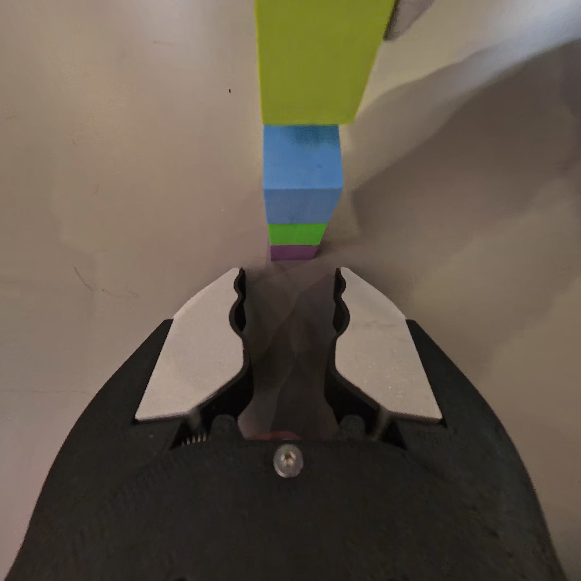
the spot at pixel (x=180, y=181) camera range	154 millimeters
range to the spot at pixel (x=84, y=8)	175 millimeters
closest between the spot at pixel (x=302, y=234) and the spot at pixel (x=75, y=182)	the spot at pixel (x=302, y=234)
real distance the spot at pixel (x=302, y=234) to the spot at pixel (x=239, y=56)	159 millimeters
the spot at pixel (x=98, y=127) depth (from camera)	158 millimeters
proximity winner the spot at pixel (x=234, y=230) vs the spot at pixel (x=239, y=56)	the spot at pixel (x=234, y=230)
